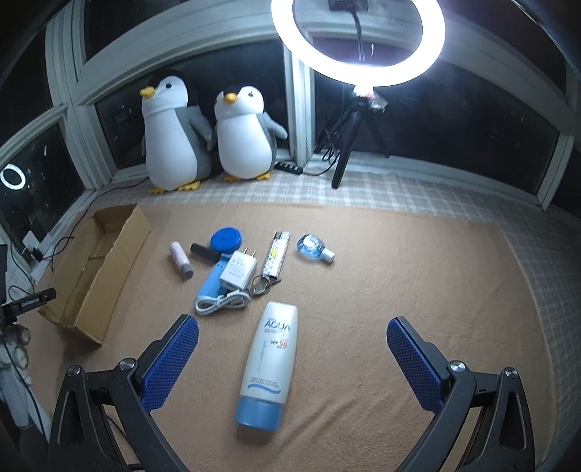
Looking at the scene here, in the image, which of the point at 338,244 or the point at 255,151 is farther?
the point at 255,151

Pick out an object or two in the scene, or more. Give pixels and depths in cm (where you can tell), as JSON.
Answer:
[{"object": "tripod", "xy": [345, 145], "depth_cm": 38.9}, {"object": "cardboard box", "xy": [96, 275]}, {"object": "sunscreen tube", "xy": [267, 367], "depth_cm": 19.5}, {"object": "mat", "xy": [399, 272], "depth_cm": 29.2}]

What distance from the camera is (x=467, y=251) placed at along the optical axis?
0.306 m

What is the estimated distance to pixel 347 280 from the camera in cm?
29.1

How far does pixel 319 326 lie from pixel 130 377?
0.219 metres

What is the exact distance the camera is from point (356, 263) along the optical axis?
0.307 meters

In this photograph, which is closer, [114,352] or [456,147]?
[114,352]

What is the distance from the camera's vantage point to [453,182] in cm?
45.9

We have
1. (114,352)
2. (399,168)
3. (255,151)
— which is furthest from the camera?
(399,168)

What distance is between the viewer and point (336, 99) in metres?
0.395

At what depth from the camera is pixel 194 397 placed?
19.4cm

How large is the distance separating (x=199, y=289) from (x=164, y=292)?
0.197 feet

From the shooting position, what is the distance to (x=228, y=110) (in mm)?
361

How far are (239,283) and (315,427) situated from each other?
189mm

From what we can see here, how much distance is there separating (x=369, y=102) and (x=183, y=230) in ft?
1.393

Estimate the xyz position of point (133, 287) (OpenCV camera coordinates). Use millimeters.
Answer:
(-258, 56, 295)

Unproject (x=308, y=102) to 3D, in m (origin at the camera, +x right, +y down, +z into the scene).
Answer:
(0.035, -0.316, 0.397)

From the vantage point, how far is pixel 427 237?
0.334 m
